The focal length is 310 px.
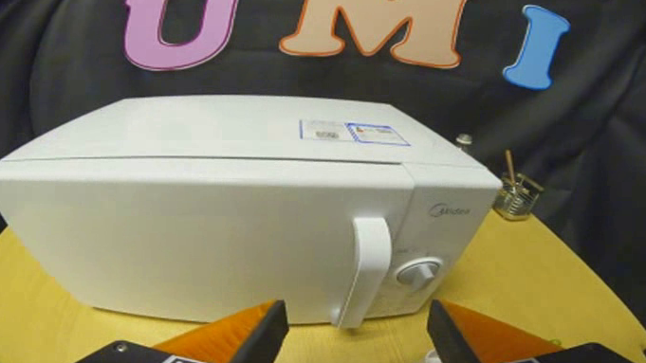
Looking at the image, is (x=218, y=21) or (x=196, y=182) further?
(x=218, y=21)

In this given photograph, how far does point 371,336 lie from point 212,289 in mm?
178

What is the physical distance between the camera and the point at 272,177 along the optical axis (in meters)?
0.176

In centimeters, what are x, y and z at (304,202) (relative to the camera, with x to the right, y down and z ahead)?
(-1.2, 1.4, 18.3)

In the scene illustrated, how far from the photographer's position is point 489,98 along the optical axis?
0.580 m

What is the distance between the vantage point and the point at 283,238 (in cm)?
19.9

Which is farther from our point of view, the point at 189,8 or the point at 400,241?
the point at 189,8

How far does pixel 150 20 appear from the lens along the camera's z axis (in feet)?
1.559

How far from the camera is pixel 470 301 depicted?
0.333m

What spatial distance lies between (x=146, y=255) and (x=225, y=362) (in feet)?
0.515

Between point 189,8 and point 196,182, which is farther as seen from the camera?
point 189,8

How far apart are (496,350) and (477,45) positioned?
2.147 ft

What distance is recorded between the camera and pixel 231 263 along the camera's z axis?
0.210 metres

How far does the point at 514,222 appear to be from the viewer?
0.532m

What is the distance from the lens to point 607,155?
0.502 m

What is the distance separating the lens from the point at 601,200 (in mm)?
573

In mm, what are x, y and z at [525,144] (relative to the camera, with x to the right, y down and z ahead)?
(474, -108, 598)

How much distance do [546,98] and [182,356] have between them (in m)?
0.766

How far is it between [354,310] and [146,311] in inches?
8.41

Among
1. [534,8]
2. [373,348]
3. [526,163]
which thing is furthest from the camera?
[526,163]

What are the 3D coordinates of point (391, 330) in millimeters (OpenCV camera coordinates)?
(72, 188, 293)

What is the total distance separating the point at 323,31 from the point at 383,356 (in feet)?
1.899

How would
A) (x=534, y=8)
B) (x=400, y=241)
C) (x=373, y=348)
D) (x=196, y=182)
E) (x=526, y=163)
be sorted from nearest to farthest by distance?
(x=196, y=182) < (x=400, y=241) < (x=373, y=348) < (x=534, y=8) < (x=526, y=163)
